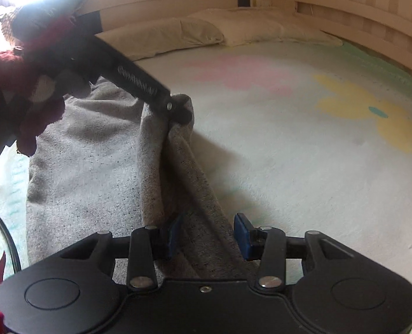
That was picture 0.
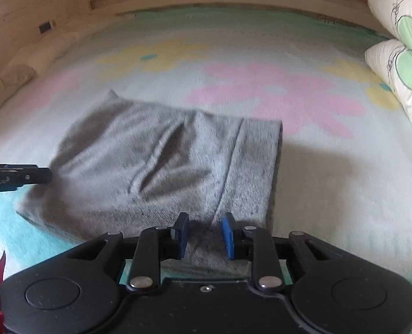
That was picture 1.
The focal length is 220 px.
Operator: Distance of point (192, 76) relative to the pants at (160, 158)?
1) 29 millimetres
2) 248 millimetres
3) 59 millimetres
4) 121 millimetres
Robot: 2
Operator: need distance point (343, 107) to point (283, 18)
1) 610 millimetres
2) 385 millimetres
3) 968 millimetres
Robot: 1
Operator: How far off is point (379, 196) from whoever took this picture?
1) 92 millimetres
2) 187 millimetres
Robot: 2
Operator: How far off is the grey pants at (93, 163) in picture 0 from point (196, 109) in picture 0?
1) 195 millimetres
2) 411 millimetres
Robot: 1
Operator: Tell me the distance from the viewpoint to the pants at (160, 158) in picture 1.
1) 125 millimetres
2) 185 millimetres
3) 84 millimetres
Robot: 2
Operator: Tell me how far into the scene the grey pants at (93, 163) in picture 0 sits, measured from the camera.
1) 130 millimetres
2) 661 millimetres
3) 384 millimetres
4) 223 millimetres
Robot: 4
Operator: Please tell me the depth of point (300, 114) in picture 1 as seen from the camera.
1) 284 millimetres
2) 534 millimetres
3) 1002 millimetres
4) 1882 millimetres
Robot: 1
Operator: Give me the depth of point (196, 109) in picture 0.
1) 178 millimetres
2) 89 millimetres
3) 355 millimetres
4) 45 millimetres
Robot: 3
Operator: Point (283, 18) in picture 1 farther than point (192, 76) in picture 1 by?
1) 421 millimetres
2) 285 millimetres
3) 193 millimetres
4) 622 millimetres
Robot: 2
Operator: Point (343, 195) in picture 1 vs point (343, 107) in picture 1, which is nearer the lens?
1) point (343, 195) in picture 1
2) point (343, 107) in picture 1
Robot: 1
